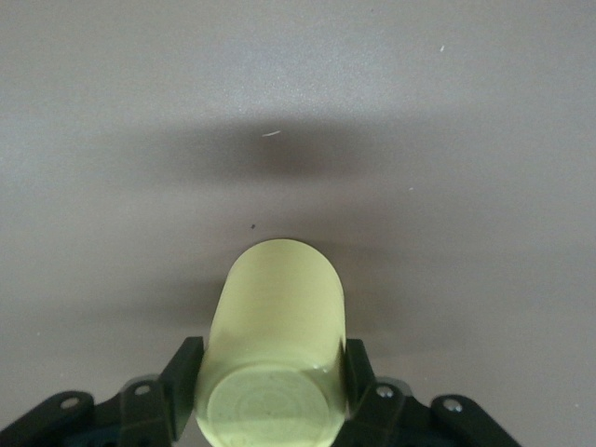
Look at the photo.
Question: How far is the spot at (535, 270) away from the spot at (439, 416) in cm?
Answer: 13.9 cm

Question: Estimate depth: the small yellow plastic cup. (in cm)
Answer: 12.3 cm

